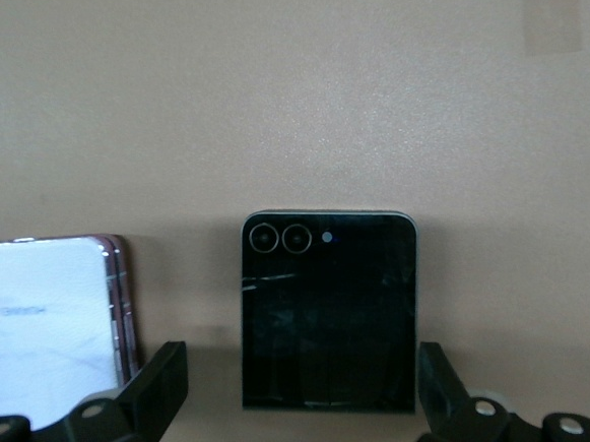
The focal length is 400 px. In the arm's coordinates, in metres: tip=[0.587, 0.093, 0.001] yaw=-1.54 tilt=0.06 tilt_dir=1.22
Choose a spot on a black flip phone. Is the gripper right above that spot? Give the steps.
Black flip phone: pixel (329, 311)
Where the gripper would land: (303, 351)
Offset right in the picture ≈ 0.011 m
Offset up in the picture ≈ 0.019 m
Picture right, in the arm's axes = (cos(yaw), sin(yaw)) = (cos(-1.54), sin(-1.54)) = (0.031, -1.000)
Picture up, in the arm's axes = (-sin(yaw), cos(yaw)) = (1.000, 0.031)
Move = offset right * picture right + offset up * picture up = 0.011 * (0.031, -1.000) + 0.019 * (1.000, 0.031) = (0.019, -0.010) m
Goal = tip + move = (0.587, 0.093) + (0.019, -0.010) = (0.606, 0.083) m
Length of the move = sqrt(0.019^2 + (-0.010)^2) = 0.021 m
Lined up (within 0.02 m)? 0.021 >= 0.02, so no
